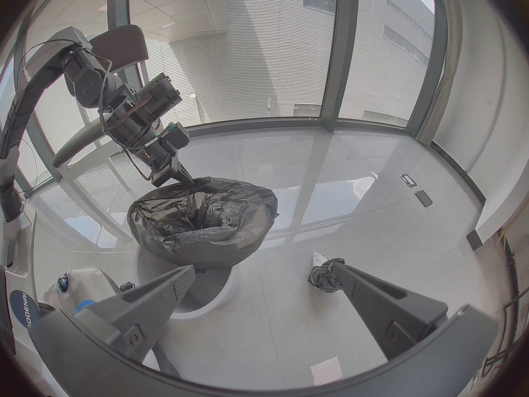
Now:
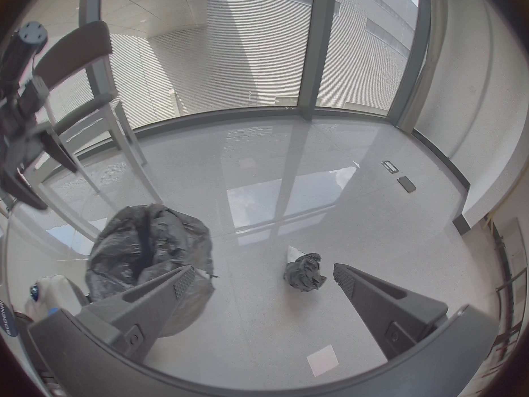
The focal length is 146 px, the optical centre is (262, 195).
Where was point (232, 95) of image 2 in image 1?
[253, 102]
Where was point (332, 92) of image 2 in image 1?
[350, 99]
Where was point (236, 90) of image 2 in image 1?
[257, 97]
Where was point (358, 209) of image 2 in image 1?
[373, 220]
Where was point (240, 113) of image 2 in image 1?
[261, 120]
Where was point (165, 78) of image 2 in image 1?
[189, 83]
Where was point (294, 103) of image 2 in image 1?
[315, 112]
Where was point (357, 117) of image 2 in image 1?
[374, 125]
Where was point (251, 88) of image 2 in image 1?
[271, 95]
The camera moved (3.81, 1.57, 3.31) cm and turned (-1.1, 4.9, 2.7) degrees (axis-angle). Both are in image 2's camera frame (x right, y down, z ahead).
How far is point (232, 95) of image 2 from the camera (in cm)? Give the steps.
Same point in image 1: (253, 102)
Lens distortion: too large to triangulate
Depth by eye: about 90.7 cm
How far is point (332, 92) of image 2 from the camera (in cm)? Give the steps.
Same point in image 1: (350, 99)
Lens distortion: too large to triangulate
Depth by eye: about 104.9 cm
